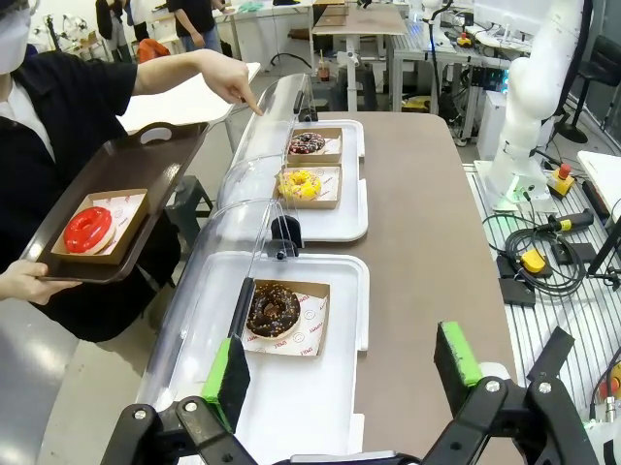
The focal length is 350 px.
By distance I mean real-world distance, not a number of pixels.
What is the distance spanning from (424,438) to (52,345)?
6.546ft

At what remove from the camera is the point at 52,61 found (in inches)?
18.99

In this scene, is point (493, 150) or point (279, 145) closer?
point (279, 145)

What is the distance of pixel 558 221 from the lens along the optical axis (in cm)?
79.4

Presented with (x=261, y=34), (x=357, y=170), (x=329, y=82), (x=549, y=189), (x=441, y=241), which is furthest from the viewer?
(x=261, y=34)

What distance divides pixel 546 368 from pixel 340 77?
2451mm

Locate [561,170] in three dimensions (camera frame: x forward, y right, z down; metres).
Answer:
(0.879, 0.781, -0.207)

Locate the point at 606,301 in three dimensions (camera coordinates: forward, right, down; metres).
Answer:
(0.656, 0.763, 0.167)

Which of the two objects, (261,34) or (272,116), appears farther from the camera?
(261,34)

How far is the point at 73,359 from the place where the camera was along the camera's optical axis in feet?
4.882

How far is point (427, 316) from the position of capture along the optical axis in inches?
21.61

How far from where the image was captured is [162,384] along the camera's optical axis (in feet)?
1.549

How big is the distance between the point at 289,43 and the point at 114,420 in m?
3.896

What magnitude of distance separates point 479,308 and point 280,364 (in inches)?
13.57

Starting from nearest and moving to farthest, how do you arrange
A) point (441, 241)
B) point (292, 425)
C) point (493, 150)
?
point (292, 425)
point (441, 241)
point (493, 150)

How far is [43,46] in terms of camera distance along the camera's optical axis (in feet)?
8.615

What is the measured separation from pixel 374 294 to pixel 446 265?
15.3 cm

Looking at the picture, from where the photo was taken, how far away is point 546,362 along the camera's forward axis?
57.3 cm

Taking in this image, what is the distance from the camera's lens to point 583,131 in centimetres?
247.6

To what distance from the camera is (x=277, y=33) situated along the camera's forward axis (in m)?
3.509

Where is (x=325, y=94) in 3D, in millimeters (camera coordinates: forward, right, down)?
(2549, 125, -1092)

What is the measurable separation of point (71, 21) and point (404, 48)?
4.048 metres

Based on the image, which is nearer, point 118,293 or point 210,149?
point 118,293
